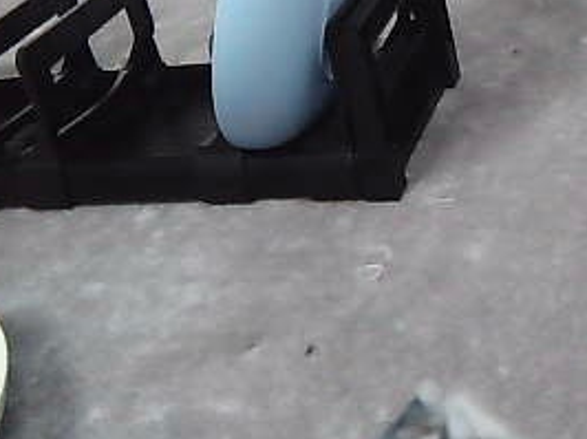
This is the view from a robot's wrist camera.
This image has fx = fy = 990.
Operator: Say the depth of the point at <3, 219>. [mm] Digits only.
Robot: 498
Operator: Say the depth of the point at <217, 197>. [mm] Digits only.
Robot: 456
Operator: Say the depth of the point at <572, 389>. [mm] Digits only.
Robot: 297
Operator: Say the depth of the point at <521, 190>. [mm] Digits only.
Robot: 398
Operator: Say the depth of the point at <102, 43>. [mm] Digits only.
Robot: 592
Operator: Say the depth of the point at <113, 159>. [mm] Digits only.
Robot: 474
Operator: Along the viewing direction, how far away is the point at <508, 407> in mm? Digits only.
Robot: 299
